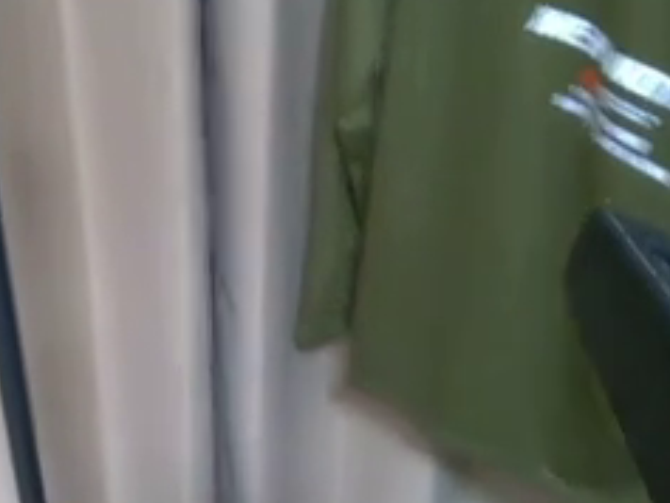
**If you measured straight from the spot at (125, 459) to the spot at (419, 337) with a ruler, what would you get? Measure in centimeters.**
40.6 cm.

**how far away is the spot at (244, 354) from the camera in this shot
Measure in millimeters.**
936 mm.

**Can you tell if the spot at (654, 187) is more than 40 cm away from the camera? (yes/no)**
Yes.

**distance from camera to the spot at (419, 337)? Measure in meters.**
0.845 m.

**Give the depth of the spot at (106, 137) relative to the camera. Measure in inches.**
32.4 in.

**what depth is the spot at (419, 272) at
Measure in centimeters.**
81.7 cm.

